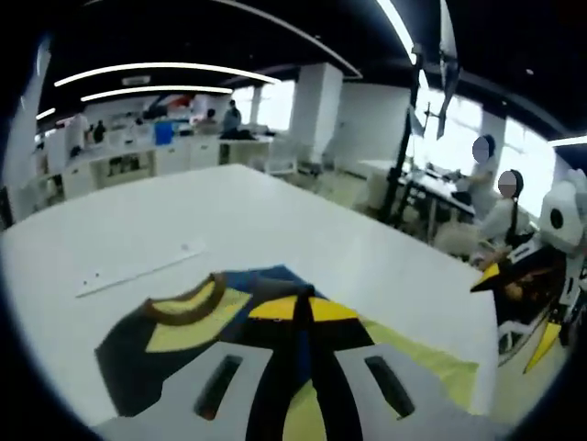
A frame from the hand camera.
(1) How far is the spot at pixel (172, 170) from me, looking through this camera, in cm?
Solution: 170.8
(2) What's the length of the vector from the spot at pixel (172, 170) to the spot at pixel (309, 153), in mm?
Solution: 2555
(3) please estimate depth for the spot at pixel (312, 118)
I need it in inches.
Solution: 151.1
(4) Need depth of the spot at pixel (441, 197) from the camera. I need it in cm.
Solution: 48.8
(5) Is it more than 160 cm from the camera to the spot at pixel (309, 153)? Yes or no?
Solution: yes
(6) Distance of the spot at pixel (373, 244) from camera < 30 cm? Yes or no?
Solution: no
